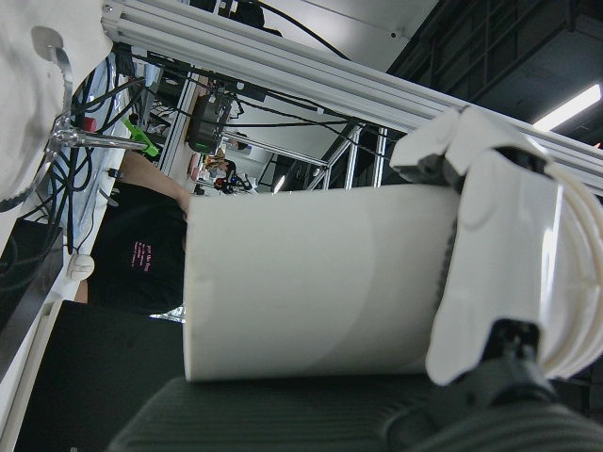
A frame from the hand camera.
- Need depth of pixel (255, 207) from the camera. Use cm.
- Approximately 10.9cm.
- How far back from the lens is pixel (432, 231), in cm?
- Approximately 10.6cm.
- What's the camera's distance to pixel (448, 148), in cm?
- 10.6cm from the camera.
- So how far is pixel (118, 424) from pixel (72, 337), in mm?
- The distance is about 127mm.
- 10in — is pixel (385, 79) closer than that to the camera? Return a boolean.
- False
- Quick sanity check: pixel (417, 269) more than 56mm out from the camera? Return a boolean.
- True
